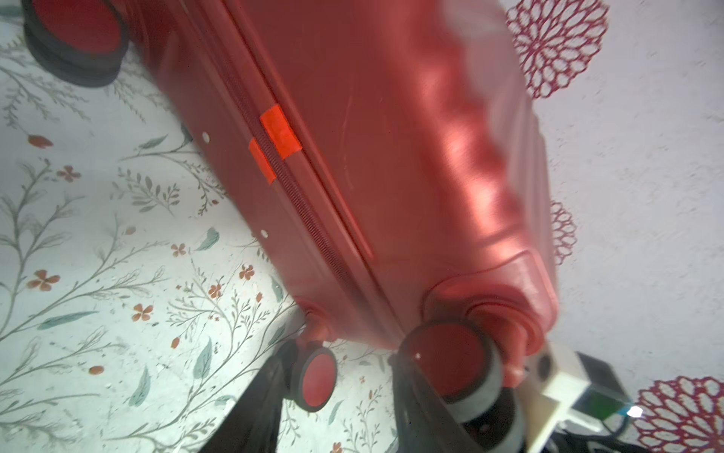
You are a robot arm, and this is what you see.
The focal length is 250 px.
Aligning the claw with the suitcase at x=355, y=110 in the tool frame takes 0.6 cm to the right and 7.8 cm up.
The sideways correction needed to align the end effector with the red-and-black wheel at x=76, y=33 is 18.5 cm to the left.
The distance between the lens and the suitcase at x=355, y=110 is 13.7 cm.
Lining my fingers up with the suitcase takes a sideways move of 0.6 cm to the right.
